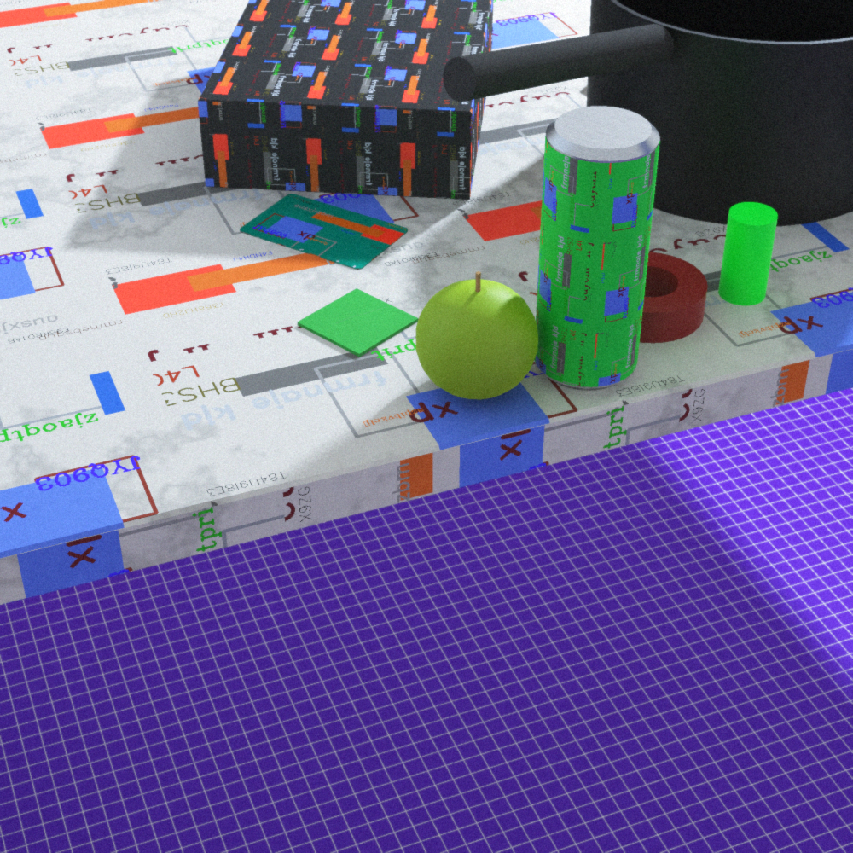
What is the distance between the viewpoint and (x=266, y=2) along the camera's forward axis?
103.9 cm

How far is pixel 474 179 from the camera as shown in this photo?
96.0 centimetres

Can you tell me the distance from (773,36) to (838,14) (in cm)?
4.8

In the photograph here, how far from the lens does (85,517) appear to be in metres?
0.698

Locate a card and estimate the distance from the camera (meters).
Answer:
[324, 230], 0.906 meters

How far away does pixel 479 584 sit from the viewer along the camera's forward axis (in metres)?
1.794

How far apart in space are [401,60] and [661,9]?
188 mm

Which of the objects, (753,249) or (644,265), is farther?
(753,249)

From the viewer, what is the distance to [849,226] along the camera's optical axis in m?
0.913

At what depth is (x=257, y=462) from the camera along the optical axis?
73.1 centimetres

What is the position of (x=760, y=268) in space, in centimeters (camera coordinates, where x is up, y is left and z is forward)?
(8.5, -18.0, 83.0)

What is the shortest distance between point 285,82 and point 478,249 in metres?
0.164

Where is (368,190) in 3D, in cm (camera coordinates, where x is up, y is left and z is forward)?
(14.4, 3.6, 94.1)

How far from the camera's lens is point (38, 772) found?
1.568 meters

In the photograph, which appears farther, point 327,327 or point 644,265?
point 327,327

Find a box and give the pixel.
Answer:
(345, 98)

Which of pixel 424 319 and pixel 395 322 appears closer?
pixel 424 319

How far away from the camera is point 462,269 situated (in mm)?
872

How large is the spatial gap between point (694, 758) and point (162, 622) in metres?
0.607
